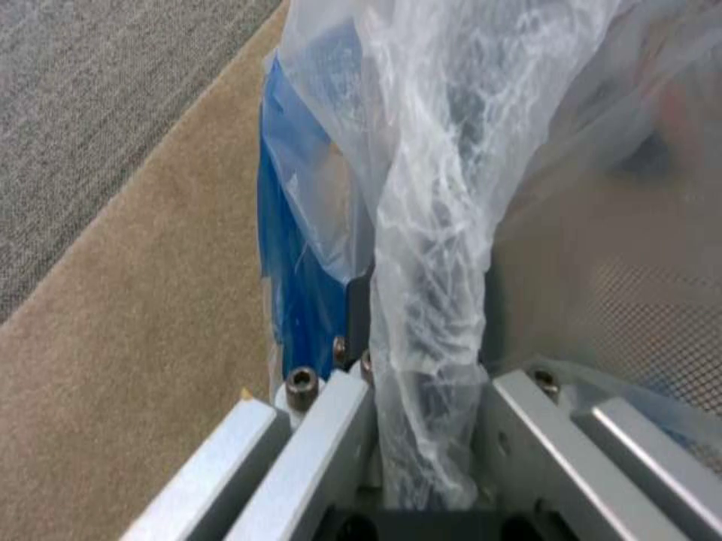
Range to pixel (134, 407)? 35.0 cm.
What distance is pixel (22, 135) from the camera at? 43.7 cm.
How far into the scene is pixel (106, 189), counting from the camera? 42.3 cm.
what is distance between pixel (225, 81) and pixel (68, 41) 22.1 cm.
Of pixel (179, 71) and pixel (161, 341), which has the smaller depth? Pixel (161, 341).
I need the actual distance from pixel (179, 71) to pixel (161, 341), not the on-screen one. 28.3 cm.
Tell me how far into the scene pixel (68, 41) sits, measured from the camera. 48.9 cm.
